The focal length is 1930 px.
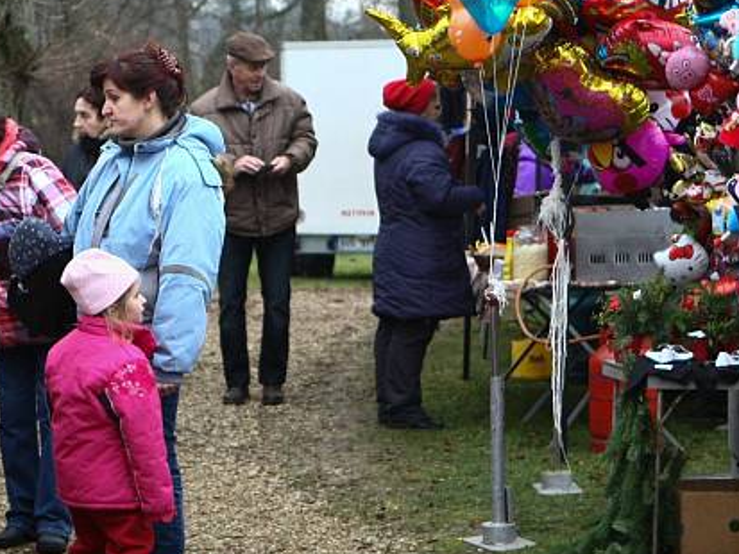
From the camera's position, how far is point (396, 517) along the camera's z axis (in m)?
8.66

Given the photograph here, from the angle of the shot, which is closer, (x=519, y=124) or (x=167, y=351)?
(x=167, y=351)

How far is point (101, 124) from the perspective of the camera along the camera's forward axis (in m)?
8.40

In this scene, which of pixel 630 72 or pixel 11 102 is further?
pixel 11 102

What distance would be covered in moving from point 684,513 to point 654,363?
708 mm

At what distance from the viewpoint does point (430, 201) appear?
10.4 m

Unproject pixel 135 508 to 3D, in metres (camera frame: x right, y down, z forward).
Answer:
(-0.75, 0.74, 6.14)

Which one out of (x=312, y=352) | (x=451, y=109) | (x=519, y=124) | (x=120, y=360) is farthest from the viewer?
(x=312, y=352)

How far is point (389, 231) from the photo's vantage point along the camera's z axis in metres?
10.7

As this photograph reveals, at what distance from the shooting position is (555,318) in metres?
8.51

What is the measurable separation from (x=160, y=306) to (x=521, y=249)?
4.28 m

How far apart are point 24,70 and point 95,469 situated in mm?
8450

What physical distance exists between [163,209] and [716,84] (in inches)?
103

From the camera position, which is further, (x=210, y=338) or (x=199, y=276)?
(x=210, y=338)

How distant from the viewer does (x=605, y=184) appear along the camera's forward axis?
28.8ft

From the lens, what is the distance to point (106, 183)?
6474 millimetres

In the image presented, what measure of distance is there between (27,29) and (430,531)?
22.8 ft

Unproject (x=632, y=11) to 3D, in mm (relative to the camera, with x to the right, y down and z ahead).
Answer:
(1074, -1087, 7926)

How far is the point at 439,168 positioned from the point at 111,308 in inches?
182

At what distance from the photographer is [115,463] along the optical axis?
6.10m

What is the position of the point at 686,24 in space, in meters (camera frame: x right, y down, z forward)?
(1.28, -1.03, 7.88)

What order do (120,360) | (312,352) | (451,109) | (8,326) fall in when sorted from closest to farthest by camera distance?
(120,360)
(8,326)
(451,109)
(312,352)

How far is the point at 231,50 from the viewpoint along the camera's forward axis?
37.2 feet
